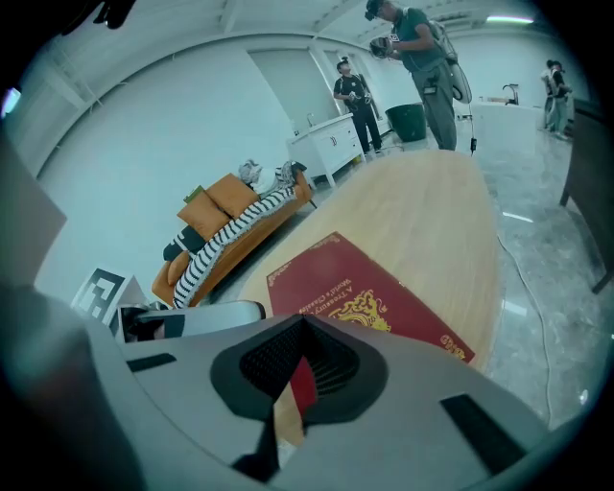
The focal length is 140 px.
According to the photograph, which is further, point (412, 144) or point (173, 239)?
point (412, 144)

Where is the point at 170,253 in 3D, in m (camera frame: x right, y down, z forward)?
(-1.478, 0.114, 1.241)

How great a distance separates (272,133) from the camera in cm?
164.8

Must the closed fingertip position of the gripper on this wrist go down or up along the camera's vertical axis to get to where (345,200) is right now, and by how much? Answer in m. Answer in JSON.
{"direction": "up", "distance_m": 0.196}

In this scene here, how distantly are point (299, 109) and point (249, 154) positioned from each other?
1269mm

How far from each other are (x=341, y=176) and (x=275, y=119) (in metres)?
1.236

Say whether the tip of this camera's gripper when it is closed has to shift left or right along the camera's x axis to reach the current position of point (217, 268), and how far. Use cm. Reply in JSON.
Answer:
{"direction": "left", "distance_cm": 71.5}

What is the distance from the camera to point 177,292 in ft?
3.019

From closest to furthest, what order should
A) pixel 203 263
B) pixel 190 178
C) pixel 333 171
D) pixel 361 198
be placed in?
pixel 361 198
pixel 203 263
pixel 190 178
pixel 333 171

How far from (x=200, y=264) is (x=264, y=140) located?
5.389ft

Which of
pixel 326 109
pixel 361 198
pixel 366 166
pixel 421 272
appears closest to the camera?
pixel 421 272

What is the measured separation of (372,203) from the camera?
0.386 metres

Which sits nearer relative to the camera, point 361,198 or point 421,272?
point 421,272

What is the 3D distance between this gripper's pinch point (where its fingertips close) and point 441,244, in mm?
273

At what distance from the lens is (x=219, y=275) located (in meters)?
1.100

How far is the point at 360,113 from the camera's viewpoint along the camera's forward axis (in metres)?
1.860

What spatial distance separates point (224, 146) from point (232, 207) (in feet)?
2.605

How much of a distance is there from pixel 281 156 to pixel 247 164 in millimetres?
545

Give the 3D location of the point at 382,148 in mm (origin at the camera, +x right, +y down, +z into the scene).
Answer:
(1454, -1817, 2300)

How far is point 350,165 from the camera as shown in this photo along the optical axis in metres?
2.234

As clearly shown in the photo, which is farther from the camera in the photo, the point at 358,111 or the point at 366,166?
the point at 358,111

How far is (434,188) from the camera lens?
306 mm

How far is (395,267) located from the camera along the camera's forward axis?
227 mm

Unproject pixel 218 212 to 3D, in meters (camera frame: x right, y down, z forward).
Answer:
(-0.899, -0.316, 1.344)

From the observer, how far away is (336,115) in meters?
2.332

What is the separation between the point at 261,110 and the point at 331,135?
0.988 m

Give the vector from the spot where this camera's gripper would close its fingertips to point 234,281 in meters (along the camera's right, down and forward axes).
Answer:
(-0.683, 0.317, 1.193)
